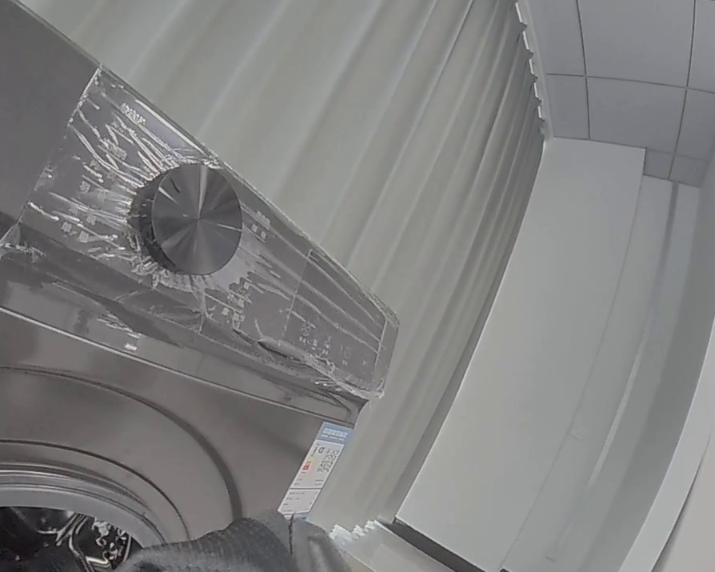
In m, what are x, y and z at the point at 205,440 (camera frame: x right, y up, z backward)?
(-0.102, -0.107, -0.261)

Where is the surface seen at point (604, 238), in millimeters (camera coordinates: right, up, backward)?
(1611, 311, -2567)

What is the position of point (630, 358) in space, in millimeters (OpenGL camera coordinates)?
(1679, -413, -2340)

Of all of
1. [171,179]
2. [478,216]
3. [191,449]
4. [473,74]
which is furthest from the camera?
[478,216]

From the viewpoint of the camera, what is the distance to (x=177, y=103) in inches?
27.58

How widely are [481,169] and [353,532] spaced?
1.945 metres

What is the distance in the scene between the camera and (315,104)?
3.247 feet

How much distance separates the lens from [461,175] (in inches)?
70.62

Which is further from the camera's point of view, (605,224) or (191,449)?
(605,224)

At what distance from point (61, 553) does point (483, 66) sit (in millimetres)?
2174

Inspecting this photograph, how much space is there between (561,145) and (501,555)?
8.949 ft

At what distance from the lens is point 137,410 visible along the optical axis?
0.221 m

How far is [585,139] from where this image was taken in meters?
2.853

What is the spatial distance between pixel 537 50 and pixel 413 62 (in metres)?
1.537

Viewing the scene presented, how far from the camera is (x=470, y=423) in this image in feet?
7.965

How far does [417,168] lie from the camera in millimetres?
1463

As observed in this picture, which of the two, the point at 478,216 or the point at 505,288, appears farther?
the point at 505,288

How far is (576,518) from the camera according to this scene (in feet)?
7.014

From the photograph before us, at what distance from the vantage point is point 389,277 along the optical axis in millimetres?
1493

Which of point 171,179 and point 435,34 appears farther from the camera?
point 435,34

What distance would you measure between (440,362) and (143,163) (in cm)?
209.1

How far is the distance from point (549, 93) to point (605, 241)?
1.026 m

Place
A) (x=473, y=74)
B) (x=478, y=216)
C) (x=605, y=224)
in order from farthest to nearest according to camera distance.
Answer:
(x=605, y=224) → (x=478, y=216) → (x=473, y=74)
